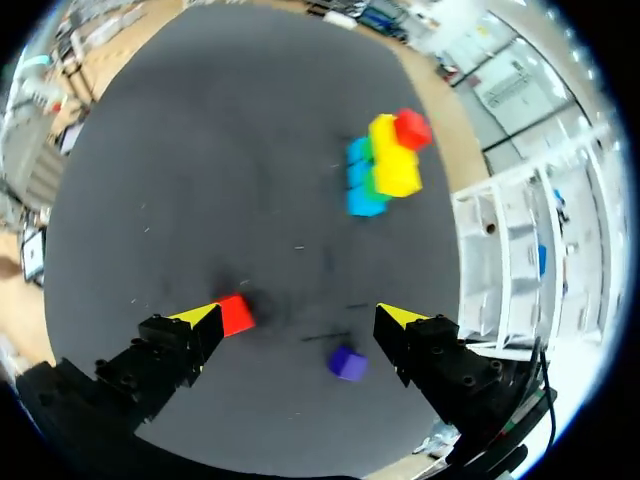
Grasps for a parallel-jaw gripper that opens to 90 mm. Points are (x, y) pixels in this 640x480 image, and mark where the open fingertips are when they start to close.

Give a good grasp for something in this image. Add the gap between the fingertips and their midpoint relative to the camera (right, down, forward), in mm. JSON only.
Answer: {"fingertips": [[382, 112], [423, 182]], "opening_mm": 90, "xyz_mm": [103, -93, 194]}

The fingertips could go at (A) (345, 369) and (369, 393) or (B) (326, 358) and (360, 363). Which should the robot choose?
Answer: B

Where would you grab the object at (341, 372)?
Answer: [[319, 386], [370, 344]]

